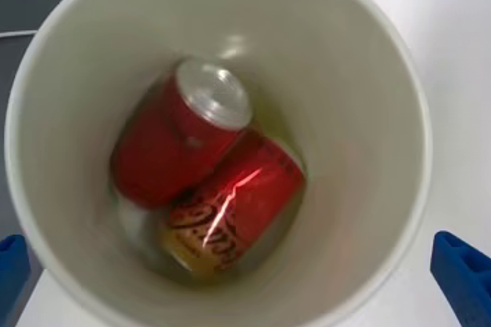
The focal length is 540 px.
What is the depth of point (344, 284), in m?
0.267
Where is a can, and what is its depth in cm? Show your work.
Pixel: (257, 180)
Edges: (178, 260), (287, 151)
Apparent span = √((287 − 178)² + (260 − 151)²) = 154 px
True span ≈ 11.6 cm
Distance = focal length × true span ÷ apparent span = 540 × 11.6 ÷ 154 = 40.7 cm
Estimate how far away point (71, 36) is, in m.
0.289
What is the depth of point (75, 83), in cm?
31.3
